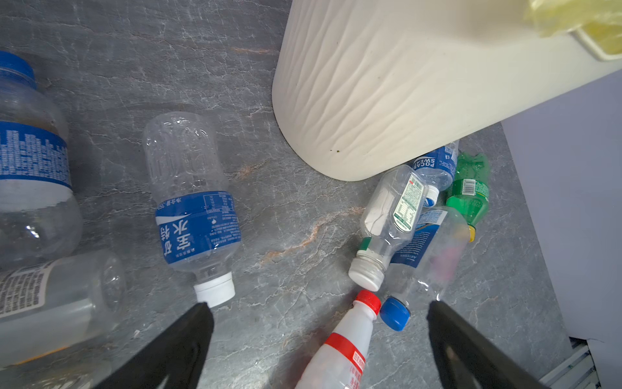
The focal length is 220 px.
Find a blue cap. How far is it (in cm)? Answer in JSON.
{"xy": [394, 312], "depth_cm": 25.9}
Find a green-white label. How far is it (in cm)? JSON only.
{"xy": [405, 214], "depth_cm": 28.2}
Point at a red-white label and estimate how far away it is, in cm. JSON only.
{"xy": [338, 341], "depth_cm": 23.1}
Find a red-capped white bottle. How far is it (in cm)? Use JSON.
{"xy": [335, 368], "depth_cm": 21.2}
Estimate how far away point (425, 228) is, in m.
0.310
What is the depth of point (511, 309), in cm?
41.9
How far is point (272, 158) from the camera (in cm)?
28.7
